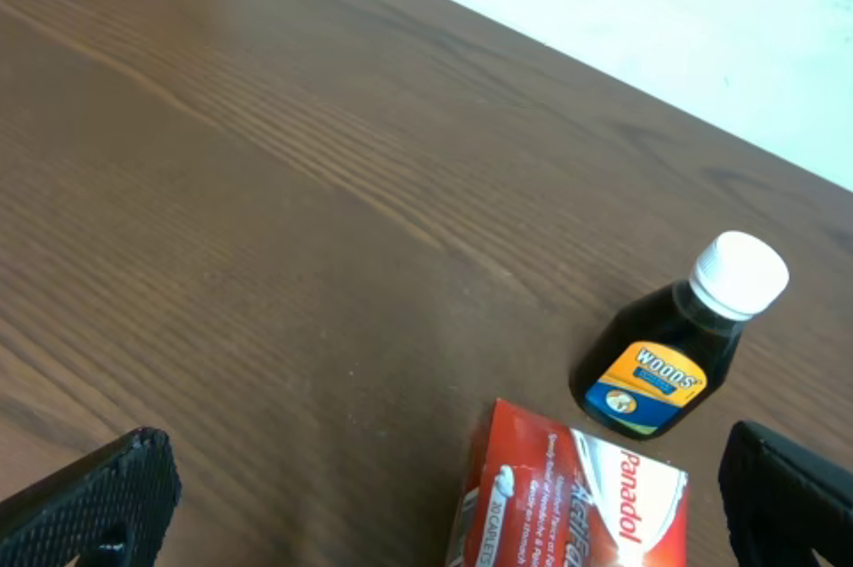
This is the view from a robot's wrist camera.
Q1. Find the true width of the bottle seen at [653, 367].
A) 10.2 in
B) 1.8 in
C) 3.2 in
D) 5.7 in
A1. B

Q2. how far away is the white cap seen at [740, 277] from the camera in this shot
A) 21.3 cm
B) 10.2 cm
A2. A

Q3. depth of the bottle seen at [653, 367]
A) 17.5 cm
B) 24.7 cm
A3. B

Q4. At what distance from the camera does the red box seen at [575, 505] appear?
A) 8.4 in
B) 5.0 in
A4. A

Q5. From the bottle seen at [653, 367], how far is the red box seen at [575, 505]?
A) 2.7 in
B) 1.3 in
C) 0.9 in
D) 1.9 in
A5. A

